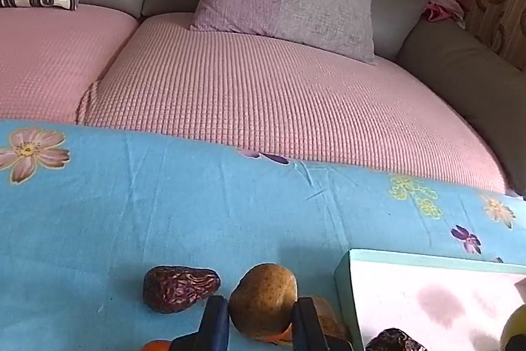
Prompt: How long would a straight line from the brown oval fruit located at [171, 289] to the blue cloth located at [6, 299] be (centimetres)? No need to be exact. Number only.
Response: 12

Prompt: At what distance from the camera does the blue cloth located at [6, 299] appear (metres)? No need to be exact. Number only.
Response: 0.21

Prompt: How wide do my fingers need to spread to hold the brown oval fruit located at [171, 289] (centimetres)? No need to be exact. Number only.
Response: 3

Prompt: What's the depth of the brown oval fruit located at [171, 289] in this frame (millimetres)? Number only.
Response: 230

